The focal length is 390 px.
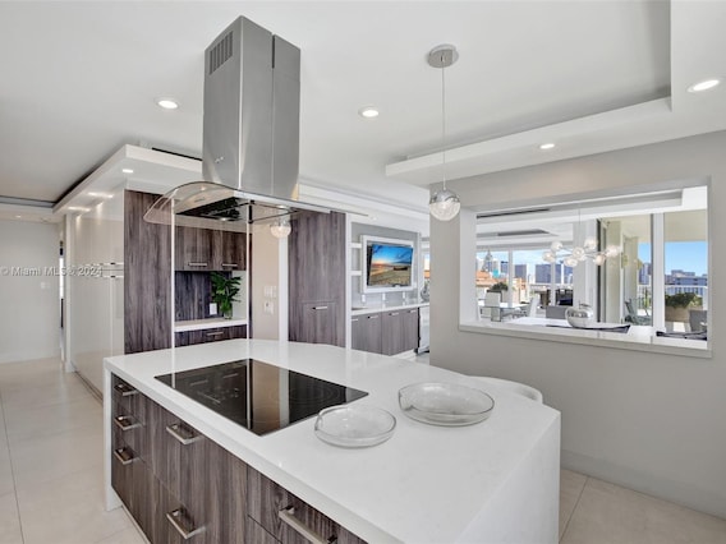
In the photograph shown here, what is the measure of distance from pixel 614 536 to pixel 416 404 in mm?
1612

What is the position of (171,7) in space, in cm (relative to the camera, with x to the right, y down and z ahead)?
(-74, -102, 147)

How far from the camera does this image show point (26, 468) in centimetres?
270

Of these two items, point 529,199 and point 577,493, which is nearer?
point 577,493

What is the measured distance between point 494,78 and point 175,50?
158cm

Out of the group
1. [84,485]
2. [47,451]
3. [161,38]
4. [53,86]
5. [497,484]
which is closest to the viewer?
[497,484]

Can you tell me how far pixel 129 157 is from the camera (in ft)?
9.03

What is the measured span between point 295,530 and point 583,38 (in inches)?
84.9

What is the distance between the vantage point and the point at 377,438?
116 cm

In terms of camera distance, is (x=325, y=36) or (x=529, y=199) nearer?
(x=325, y=36)

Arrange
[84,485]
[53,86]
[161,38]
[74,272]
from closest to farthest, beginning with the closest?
[161,38] < [53,86] < [84,485] < [74,272]

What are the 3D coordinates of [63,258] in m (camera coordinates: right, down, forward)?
(-4.73, -0.21, 5.94)

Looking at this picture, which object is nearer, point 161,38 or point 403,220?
point 161,38

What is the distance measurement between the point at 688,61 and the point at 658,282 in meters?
5.80

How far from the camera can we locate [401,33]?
1667mm

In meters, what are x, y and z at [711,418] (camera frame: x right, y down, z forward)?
(2.05, 0.86, 2.37)

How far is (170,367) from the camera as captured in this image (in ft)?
6.82

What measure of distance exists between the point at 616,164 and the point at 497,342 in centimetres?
155

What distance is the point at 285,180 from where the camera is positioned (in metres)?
1.83

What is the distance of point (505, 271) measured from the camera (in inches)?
412

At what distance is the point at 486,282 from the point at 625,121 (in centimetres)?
898

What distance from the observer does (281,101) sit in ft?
5.86

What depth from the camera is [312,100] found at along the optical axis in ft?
7.55
